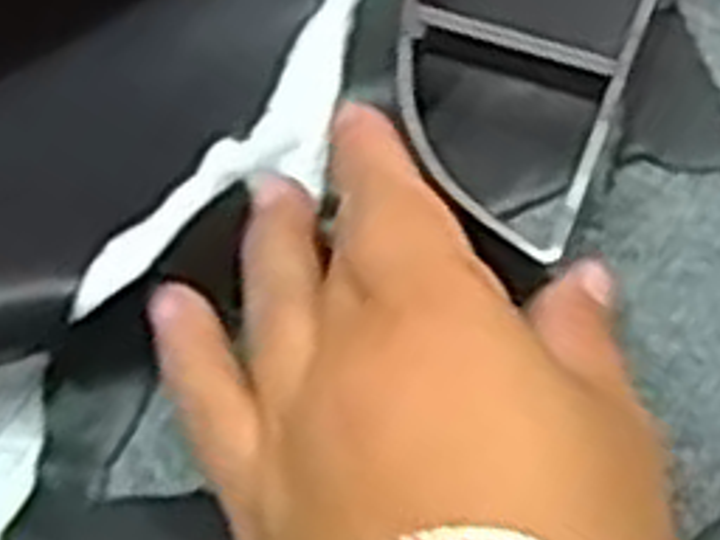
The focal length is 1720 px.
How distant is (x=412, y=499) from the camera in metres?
0.32

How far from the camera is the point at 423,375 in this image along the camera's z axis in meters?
0.33

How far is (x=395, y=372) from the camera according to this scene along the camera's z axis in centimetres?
33.2

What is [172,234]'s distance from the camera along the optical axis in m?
0.40

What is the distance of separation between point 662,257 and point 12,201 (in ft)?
0.51

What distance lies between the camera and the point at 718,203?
1.370 feet

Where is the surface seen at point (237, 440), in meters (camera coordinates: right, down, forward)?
(-0.025, 0.035, 0.370)

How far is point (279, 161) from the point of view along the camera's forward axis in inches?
17.16

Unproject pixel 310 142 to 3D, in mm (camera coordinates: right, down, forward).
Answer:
(-12, -32, 439)

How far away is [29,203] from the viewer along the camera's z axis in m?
0.42

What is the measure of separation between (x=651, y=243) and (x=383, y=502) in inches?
4.91

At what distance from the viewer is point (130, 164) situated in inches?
16.89

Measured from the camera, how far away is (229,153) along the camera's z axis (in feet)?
1.42

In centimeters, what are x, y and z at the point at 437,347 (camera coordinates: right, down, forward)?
(1.5, 1.5, 33.2)
